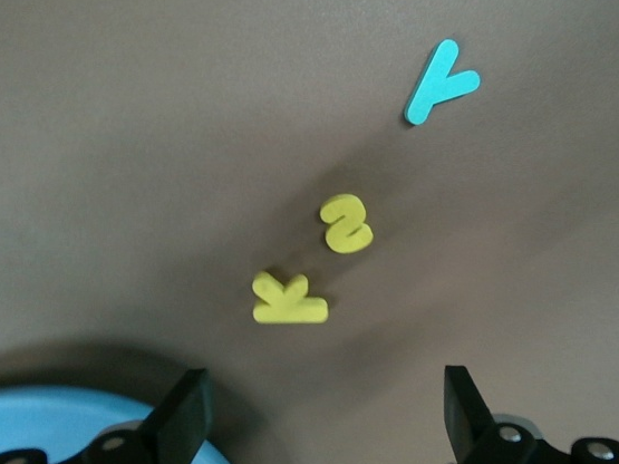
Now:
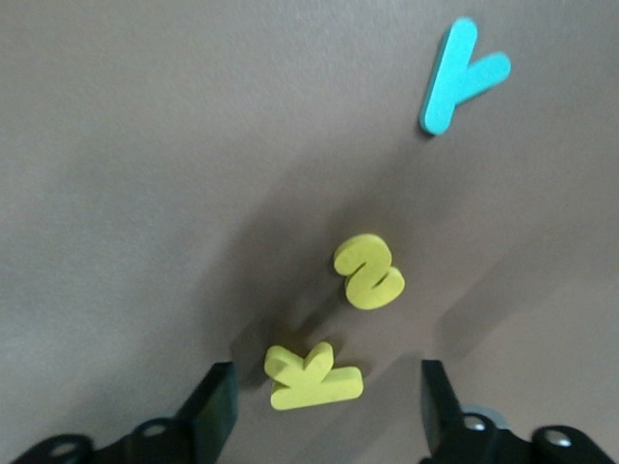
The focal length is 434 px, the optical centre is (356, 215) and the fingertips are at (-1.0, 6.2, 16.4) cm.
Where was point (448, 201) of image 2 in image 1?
[417, 178]
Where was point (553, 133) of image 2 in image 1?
[506, 138]
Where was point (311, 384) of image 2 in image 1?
[287, 305]
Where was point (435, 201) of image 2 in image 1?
[407, 176]
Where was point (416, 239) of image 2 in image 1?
[388, 203]
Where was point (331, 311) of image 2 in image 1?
[312, 250]
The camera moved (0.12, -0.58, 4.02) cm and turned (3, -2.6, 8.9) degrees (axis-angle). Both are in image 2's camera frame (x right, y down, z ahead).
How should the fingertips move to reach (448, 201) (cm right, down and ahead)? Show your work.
In image 1: (417, 178)
Lens distortion: small
Corrected for the turn = (417, 178) rotated by (-3, 2.6, -8.9) degrees = (432, 190)
Shift in x = 432 − 448 = -16 px
Pixels from centre = 432 − 356 = 76 px
Depth = (focal length × move right − pixels from centre × move ahead) / shift = (434 × 0.12 − 76 × 4.02) / (-16) = (52.08 − 305.52) / (-16) = -253.44 / (-16) = 15.8 cm
Right of the camera = (x − centre x) × depth / focal length = (448 − 356) × 15.8 / 434 = 3.3 cm
Down from the camera = (y − centre y) × depth / focal length = (201 − 215) × 15.8 / 434 = -0.5 cm
From the fingertips = (right, down, depth) − fingertips = (3.3, -0.5, 15.8) − (-1.0, 6.2, 16.4) = (4.3, -6.7, -0.6) cm
Between the fingers? no
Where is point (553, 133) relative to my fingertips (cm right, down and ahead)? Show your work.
In image 1: (506, 138)
Lens distortion: small
Corrected for the turn = (506, 138) rotated by (-3, 2.6, -8.9) degrees = (515, 136)
Shift in x = 515 − 553 = -38 px
Pixels from centre = 515 − 356 = 159 px
Depth = (focal length × move right − pixels from centre × move ahead) / shift = (434 × 0.12 − 159 × 4.02) / (-38) = (52.08 − 639.18) / (-38) = -587.1 / (-38) = 15.5 cm
Right of the camera = (x − centre x) × depth / focal length = (553 − 356) × 15.5 / 434 = 7.0 cm
Down from the camera = (y − centre y) × depth / focal length = (133 − 215) × 15.5 / 434 = -2.9 cm
From the fingertips = (right, down, depth) − fingertips = (7.0, -2.9, 15.5) − (-1.0, 6.2, 16.4) = (8.0, -9.1, -0.9) cm
Between the fingers? no
